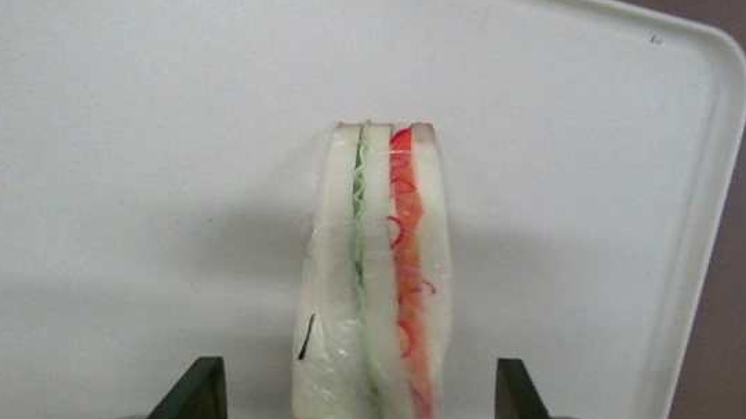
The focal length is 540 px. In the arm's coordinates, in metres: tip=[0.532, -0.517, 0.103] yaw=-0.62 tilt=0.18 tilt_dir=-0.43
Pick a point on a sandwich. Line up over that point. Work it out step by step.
Sandwich: at (377, 334)
Where the gripper would land: (353, 328)
Offset right in the image ≈ 0.009 m
Offset up in the image ≈ -0.002 m
Image right, in the arm's axes = (cos(yaw), sin(yaw)) = (cos(-0.62), sin(-0.62)) = (0.814, -0.581)
Image up, in the arm's axes = (-sin(yaw), cos(yaw)) = (0.581, 0.814)
Move = offset right × image right + offset up × image up = 0.009 × (0.814, -0.581) + (-0.002) × (0.581, 0.814) = (0.006, -0.007) m
Target = tip + move = (0.532, -0.517) + (0.006, -0.007) = (0.538, -0.524) m
Distance to move = √(0.006² + (-0.007)²) = 0.009 m
Lined up before the move (within 0.02 m)? 0.009 < 0.02, so yes
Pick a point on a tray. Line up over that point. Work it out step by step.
Tray: at (124, 139)
Where the gripper would land: (353, 328)
Offset right in the image ≈ -0.094 m
Offset up in the image ≈ 0.071 m
Image right, in the arm's axes = (cos(yaw), sin(yaw)) = (cos(-0.62), sin(-0.62)) = (0.814, -0.581)
Image up, in the arm's axes = (-sin(yaw), cos(yaw)) = (0.581, 0.814)
Move = offset right × image right + offset up × image up = -0.094 × (0.814, -0.581) + 0.071 × (0.581, 0.814) = (-0.035, 0.112) m
Target = tip + move = (0.532, -0.517) + (-0.035, 0.112) = (0.497, -0.405) m
Distance to move = √((-0.035)² + 0.112²) = 0.117 m
Lined up before the move (within 0.02 m)? 0.117 ≥ 0.02, so no
